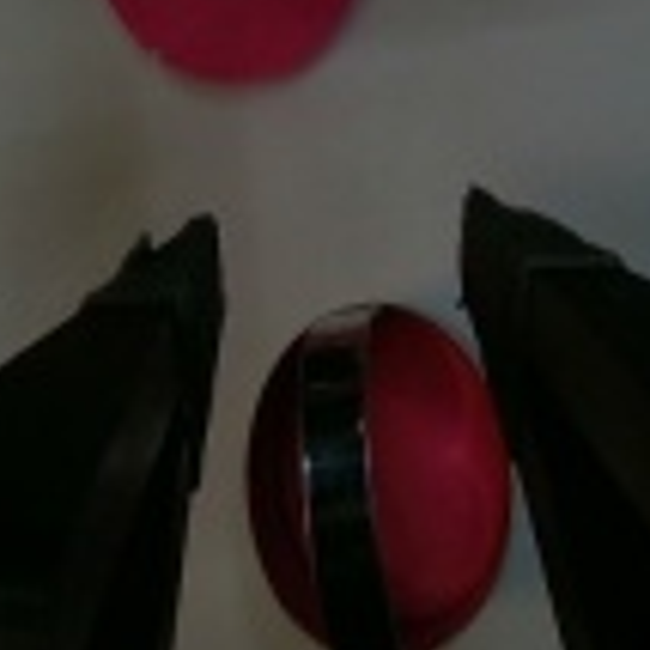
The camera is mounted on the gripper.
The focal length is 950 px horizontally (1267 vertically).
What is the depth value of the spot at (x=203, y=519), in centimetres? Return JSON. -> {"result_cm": 22.9}
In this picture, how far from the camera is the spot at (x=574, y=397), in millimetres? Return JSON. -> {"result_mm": 107}
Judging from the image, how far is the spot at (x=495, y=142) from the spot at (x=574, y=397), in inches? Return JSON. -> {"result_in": 4.5}
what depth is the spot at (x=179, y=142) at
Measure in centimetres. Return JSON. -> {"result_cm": 23.0}
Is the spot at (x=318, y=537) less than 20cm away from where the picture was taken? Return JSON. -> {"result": true}
